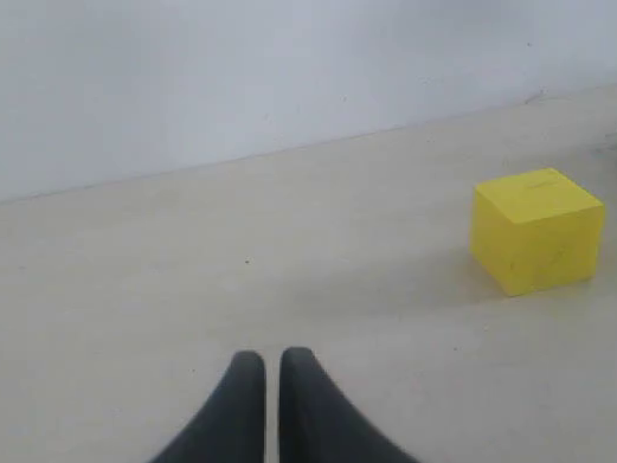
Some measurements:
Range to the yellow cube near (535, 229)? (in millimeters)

366 mm

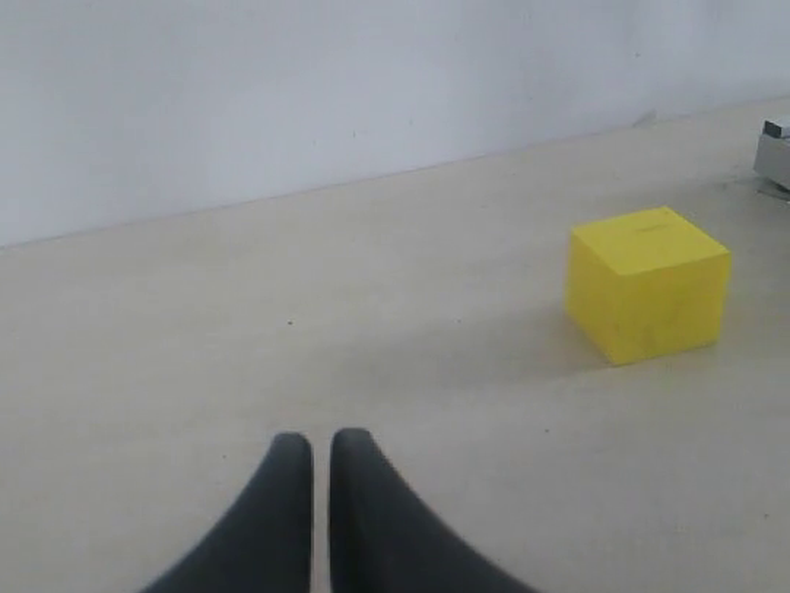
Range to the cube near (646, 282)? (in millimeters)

366 mm

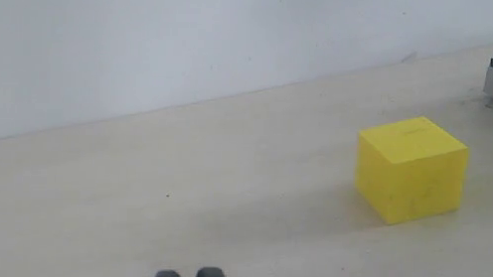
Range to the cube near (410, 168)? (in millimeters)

366 mm

